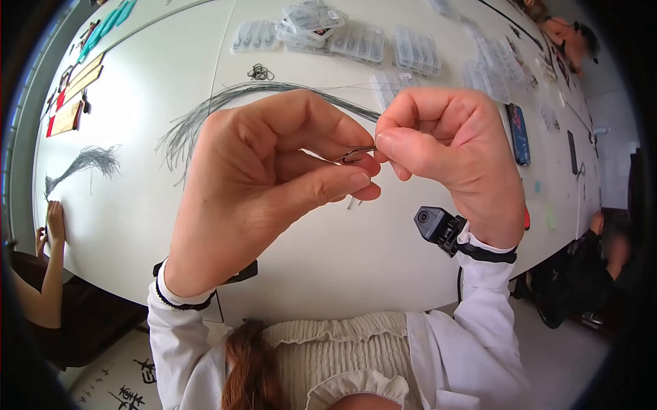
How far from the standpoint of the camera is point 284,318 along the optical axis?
0.253m

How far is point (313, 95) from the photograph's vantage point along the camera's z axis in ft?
0.283

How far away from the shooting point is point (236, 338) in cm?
15.6

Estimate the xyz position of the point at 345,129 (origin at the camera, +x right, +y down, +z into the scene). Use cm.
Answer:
(1.0, -3.4, 9.6)

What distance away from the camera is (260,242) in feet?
0.274

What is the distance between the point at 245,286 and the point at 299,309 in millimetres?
78

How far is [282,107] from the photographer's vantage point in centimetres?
8.1

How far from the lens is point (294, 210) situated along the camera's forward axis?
0.297 ft

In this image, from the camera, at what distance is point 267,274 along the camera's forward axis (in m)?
0.245

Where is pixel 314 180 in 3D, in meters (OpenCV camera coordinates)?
(-0.005, -0.009, 0.095)

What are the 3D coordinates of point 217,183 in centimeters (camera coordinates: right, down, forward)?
(-4.2, -0.7, 7.4)

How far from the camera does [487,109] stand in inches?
2.91

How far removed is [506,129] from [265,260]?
0.493m

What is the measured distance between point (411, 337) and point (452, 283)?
18.9cm

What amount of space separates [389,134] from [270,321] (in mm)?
266

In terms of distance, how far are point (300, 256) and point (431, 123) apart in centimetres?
20.5

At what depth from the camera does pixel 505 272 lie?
0.170 metres
